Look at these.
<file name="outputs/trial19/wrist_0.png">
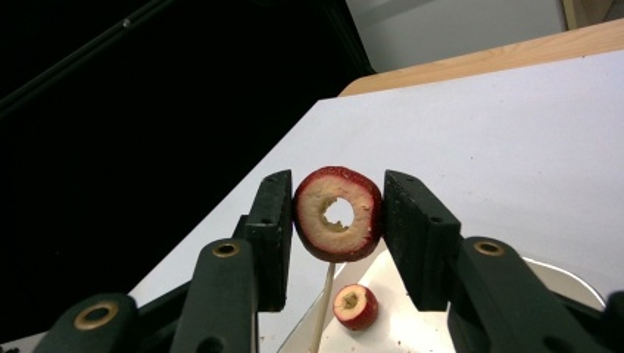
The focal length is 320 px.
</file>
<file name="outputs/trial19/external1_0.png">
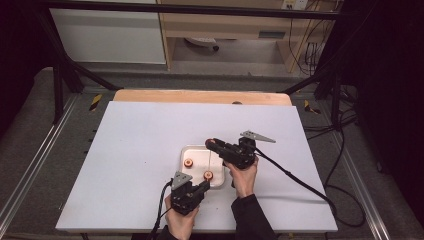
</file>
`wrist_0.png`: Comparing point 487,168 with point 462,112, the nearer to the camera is point 487,168.
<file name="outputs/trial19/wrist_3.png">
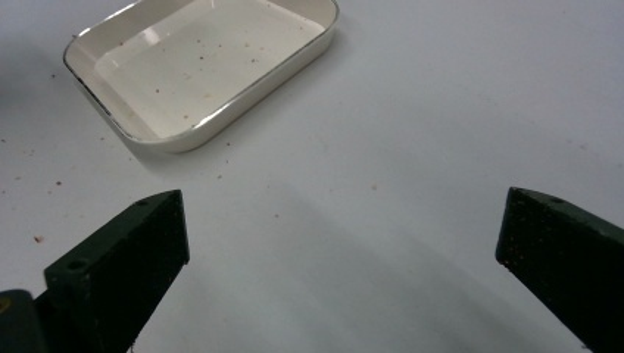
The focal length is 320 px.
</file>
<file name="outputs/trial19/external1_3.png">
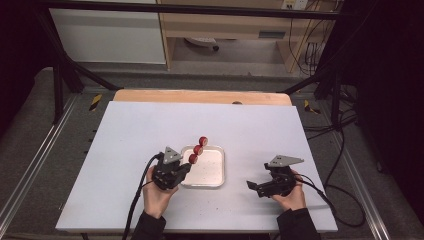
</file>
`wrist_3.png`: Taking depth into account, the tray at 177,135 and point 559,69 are 0.205m apart.
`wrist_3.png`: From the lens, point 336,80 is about 0.191m away.
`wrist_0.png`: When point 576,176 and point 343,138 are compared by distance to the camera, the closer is point 576,176.
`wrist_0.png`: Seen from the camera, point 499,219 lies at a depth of 0.217m.
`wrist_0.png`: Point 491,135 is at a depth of 0.280m.
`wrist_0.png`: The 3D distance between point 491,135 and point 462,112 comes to 0.059m.
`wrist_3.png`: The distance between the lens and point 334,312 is 0.122m.
